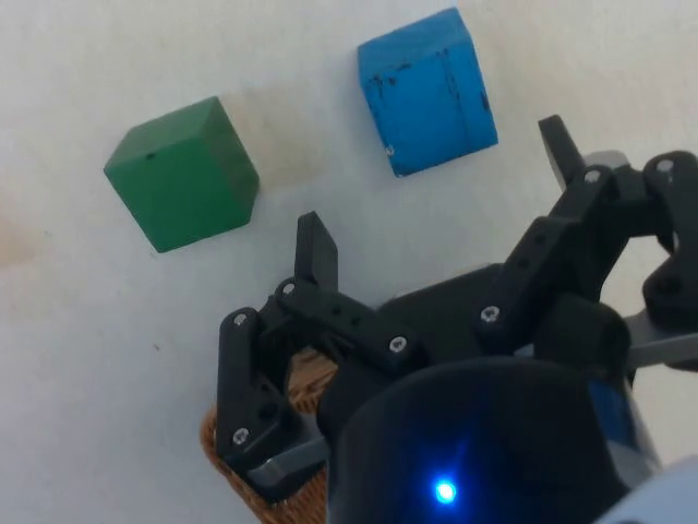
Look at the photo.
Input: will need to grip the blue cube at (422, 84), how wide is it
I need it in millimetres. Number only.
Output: 47
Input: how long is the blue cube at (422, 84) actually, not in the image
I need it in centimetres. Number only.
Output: 6.7
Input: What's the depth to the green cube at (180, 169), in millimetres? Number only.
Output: 301
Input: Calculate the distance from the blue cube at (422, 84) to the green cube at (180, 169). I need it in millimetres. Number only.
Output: 114
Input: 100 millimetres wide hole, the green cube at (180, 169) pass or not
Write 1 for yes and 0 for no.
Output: 1
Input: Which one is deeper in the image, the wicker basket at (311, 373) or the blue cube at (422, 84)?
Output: wicker basket
